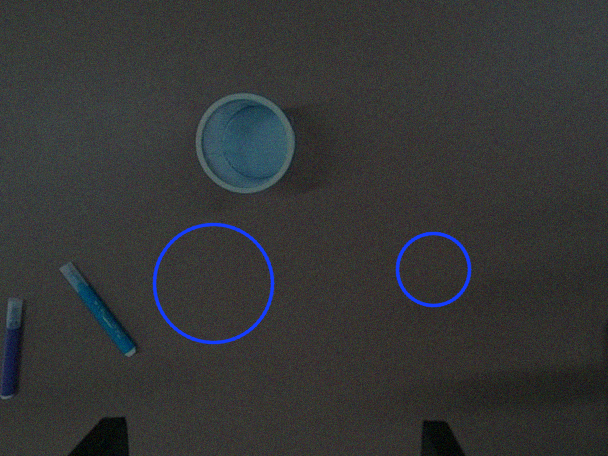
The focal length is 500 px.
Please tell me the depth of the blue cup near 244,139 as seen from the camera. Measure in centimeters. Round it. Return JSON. {"value_cm": 55}
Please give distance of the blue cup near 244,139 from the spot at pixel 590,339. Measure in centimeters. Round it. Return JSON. {"value_cm": 46}
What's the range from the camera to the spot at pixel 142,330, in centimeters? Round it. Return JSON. {"value_cm": 60}
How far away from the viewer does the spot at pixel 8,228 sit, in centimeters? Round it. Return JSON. {"value_cm": 59}
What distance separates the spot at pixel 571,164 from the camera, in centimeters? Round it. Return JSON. {"value_cm": 54}
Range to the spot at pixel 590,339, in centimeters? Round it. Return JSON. {"value_cm": 57}
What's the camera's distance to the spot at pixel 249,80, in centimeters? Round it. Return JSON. {"value_cm": 54}
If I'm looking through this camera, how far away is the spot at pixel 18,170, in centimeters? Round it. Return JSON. {"value_cm": 57}
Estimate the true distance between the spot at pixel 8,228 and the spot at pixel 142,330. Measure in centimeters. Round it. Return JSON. {"value_cm": 20}
